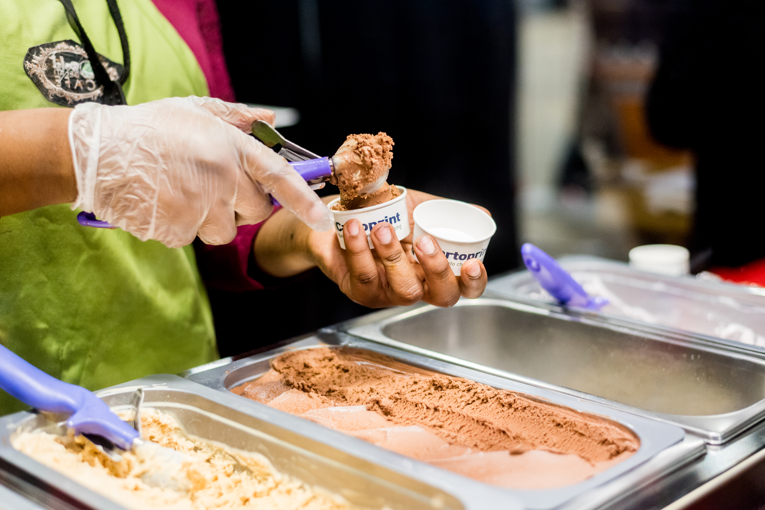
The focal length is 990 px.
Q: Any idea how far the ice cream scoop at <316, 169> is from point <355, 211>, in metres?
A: About 0.041 m
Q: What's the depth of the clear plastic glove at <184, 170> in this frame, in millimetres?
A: About 656 mm
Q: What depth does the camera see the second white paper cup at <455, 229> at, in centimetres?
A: About 77.2 cm
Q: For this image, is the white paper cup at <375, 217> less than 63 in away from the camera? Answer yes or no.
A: Yes
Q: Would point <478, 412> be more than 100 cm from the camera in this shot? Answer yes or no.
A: No
